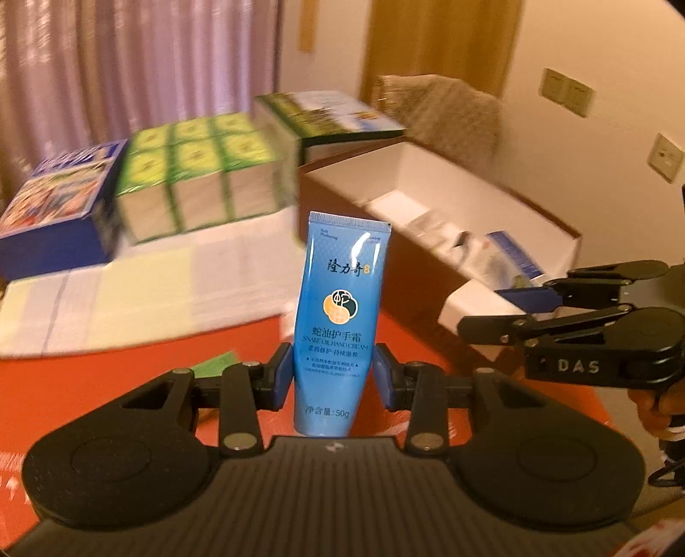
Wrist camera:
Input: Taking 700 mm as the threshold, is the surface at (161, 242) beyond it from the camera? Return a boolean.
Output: false
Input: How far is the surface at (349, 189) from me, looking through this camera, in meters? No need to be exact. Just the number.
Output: 0.48
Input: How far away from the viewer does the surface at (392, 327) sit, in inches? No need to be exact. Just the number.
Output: 15
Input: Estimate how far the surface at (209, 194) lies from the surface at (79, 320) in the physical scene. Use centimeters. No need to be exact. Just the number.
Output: 26
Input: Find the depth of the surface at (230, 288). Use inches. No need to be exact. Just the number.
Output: 15
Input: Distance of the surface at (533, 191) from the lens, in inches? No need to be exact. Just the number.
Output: 32
